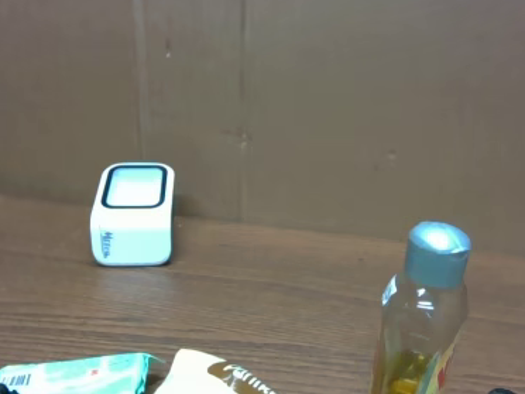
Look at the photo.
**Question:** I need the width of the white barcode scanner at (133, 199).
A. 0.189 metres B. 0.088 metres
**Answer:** B

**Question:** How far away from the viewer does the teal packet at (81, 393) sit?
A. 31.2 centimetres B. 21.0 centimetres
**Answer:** A

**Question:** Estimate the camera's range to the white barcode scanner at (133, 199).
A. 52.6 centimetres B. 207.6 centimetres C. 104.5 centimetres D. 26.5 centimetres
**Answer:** A

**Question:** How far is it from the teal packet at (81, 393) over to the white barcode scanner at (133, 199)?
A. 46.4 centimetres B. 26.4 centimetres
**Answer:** B

